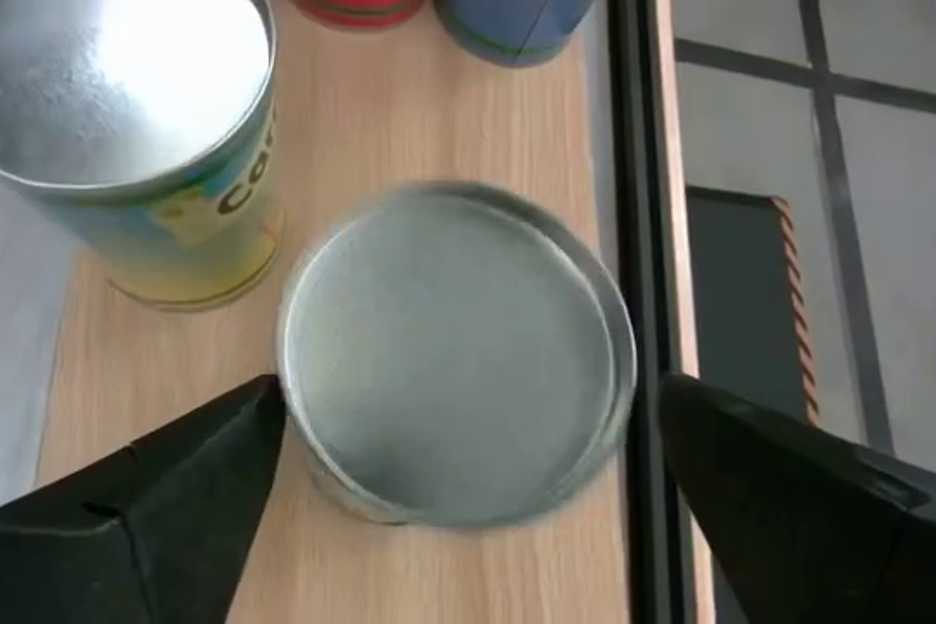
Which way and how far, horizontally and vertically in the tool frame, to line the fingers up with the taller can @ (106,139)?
7.1 centimetres to the left; 5.0 centimetres up
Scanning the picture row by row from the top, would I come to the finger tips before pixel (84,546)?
yes
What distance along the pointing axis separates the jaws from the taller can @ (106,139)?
1.2 centimetres
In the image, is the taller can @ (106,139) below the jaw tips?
no
